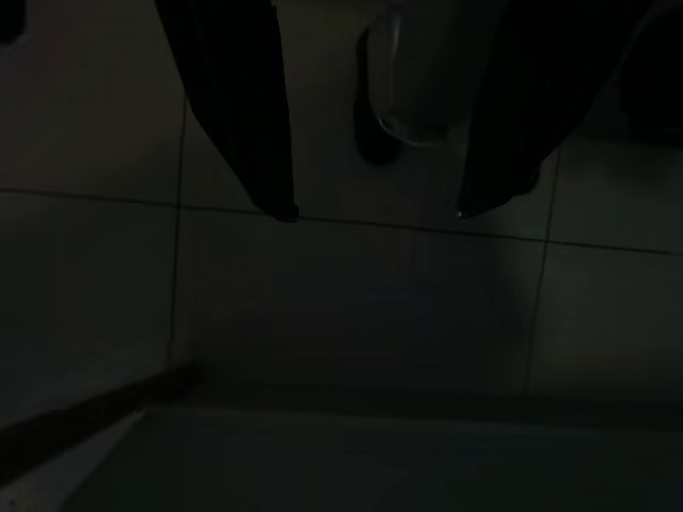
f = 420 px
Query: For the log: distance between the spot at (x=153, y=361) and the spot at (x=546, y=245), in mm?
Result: 677
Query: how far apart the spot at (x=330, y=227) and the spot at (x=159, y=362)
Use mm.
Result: 352
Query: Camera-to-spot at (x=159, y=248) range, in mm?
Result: 663
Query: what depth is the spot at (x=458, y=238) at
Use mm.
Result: 691
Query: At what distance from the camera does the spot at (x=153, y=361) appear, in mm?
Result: 685
